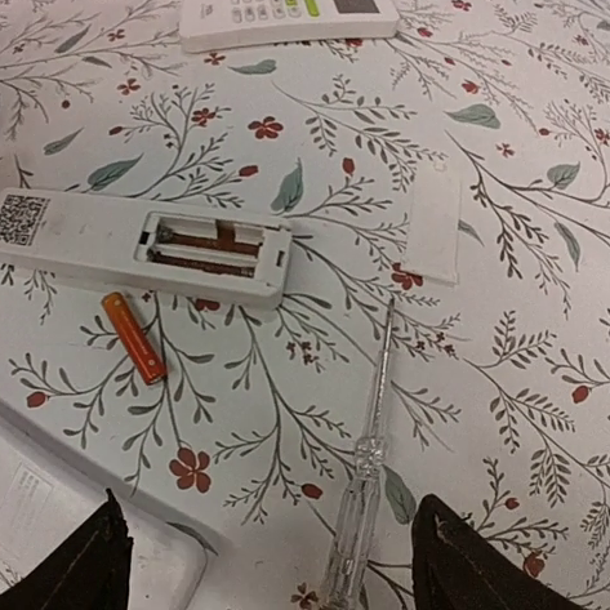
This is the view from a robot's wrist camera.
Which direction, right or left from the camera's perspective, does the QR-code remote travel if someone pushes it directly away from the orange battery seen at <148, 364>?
left
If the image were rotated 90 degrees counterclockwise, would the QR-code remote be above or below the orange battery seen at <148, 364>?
below
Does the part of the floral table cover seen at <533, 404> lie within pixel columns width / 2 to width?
yes
